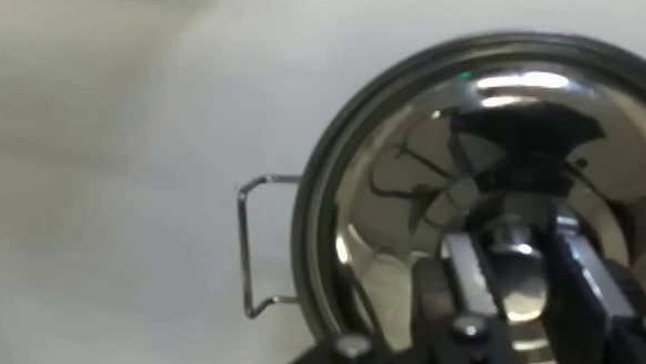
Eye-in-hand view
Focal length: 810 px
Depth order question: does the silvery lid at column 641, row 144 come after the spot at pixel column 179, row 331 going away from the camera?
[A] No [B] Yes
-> A
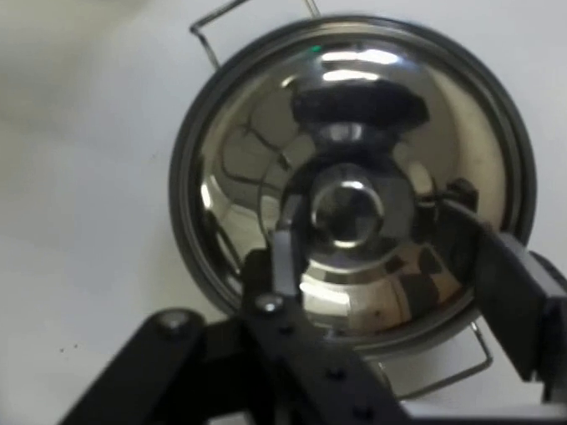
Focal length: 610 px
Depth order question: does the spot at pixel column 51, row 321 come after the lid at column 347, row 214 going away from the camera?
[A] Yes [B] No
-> A
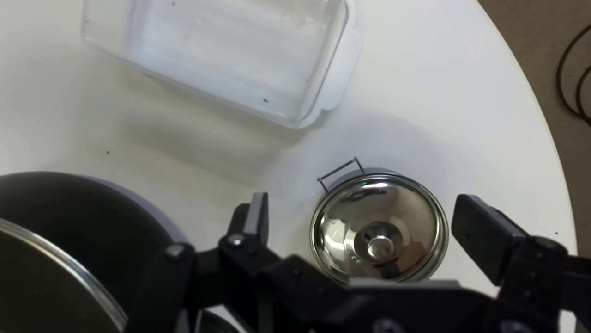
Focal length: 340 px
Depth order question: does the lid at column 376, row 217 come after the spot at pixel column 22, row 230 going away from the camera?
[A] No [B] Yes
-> B
